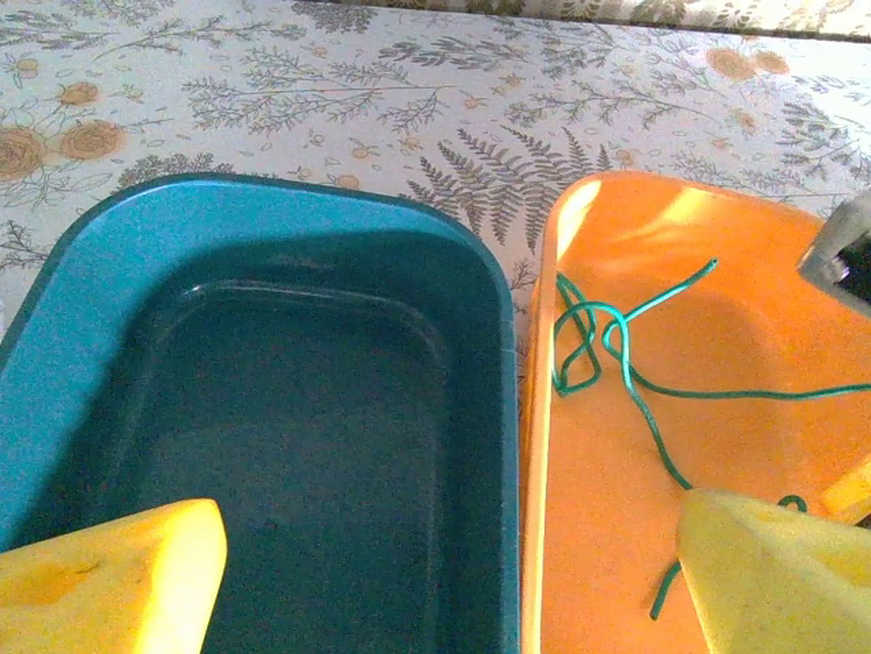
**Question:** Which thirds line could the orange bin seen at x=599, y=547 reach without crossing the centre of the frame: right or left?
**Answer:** Right

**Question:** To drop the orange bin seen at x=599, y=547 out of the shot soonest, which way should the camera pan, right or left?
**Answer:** Left

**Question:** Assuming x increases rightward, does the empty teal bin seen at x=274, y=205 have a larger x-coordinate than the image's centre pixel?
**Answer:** No

